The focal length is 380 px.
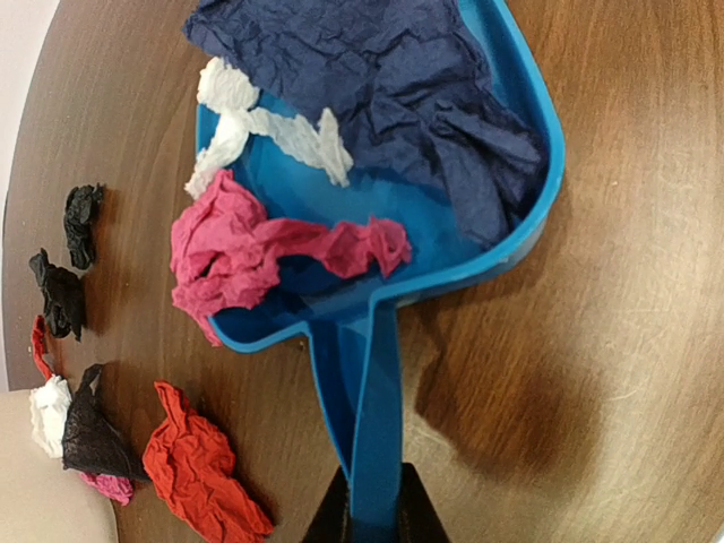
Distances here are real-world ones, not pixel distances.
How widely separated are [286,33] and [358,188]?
0.06 meters

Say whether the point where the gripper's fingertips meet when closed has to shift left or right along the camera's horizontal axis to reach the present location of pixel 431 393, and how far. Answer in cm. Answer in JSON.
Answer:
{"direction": "right", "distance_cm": 1.8}

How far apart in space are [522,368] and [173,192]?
167mm

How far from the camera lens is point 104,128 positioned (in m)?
0.20

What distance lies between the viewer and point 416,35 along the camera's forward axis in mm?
88

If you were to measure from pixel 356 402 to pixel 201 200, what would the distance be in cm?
8.2

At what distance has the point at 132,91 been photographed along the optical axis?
0.18 meters

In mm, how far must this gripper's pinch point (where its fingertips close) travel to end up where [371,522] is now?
27

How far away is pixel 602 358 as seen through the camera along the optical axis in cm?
9.3

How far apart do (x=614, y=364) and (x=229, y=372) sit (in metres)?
0.14

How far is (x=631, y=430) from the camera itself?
0.09 m

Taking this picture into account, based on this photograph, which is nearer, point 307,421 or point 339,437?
point 339,437

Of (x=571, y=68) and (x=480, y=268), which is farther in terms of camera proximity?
(x=571, y=68)

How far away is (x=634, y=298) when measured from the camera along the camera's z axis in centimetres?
8.9

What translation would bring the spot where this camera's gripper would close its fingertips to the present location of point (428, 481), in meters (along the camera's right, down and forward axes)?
(0.018, 0.015, 0.024)

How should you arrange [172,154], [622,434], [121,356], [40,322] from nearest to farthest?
1. [622,434]
2. [172,154]
3. [121,356]
4. [40,322]

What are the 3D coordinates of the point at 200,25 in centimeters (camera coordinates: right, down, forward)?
(-5.8, -8.8, 10.1)

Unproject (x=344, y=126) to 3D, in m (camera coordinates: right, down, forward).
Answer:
(-0.008, -0.045, 0.103)

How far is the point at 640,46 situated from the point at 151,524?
36.6 cm

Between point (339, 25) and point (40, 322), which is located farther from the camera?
point (40, 322)

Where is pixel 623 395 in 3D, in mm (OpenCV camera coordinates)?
(73, 33, 91)

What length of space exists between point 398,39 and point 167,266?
144 mm

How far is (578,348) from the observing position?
96 millimetres

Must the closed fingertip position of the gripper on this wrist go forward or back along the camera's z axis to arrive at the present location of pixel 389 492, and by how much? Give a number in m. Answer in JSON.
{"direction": "back", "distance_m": 0.022}

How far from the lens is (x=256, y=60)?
10.4 centimetres

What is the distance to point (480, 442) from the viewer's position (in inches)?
4.31

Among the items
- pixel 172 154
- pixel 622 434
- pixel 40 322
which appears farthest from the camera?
pixel 40 322
